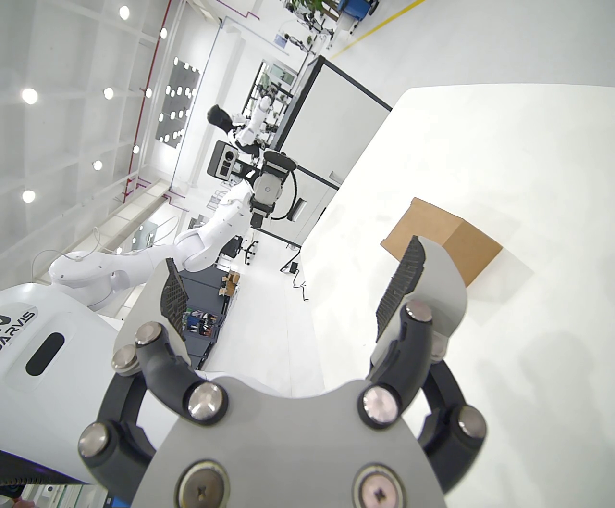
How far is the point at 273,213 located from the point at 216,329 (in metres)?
4.404

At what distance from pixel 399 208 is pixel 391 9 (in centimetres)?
411.2

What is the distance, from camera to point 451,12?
1685 mm

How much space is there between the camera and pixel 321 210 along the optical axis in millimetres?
1090

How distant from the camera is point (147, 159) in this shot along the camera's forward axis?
572.2cm

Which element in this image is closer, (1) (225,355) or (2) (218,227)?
(2) (218,227)

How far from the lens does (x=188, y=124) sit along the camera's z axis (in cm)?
546.1

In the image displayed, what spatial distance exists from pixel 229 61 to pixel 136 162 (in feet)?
10.884

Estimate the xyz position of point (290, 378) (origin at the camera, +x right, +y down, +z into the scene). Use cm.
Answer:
(-5.9, 111.7, 194.9)

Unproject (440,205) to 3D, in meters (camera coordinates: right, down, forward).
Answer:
(0.234, -0.068, 0.366)

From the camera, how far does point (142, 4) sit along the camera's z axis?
12.340 ft

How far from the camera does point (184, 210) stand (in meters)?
5.886

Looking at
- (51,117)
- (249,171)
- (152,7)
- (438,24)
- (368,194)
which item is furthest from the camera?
(152,7)

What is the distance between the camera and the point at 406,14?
2.509 meters

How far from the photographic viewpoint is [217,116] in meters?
2.123

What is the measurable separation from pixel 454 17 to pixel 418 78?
56.7 centimetres

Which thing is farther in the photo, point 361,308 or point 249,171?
point 249,171

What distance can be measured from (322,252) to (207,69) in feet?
20.700

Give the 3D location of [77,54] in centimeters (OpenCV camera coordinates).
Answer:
(-354.7, -314.3, 333.2)

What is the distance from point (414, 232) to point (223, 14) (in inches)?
266.30

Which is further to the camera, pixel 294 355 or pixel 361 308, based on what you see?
pixel 294 355

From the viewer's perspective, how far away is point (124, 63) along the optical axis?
13.561 feet

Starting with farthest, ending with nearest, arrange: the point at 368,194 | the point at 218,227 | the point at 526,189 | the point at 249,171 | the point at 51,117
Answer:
the point at 51,117, the point at 218,227, the point at 368,194, the point at 249,171, the point at 526,189
